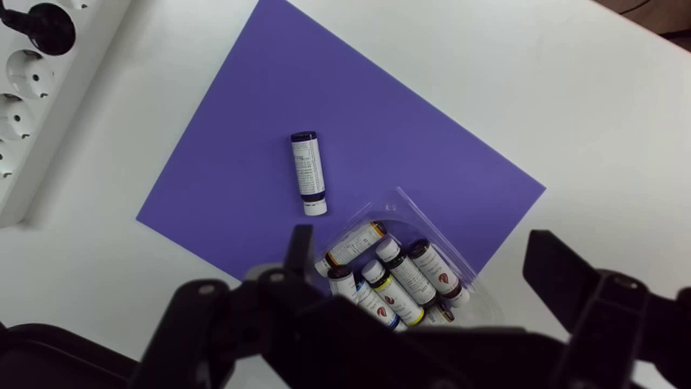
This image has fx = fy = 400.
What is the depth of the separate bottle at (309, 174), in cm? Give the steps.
Real size ≈ 7.9 cm
Opposite edges: (302, 132), (316, 215)
Size in pixels = √((316 - 302)² + (215 - 132)²) = 84 px
Depth = focal length · real size / size in pixels = 400 · 7.9 / 84 = 37.6 cm
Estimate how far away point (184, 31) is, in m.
0.358
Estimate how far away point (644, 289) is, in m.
0.114
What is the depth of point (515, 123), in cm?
38.1
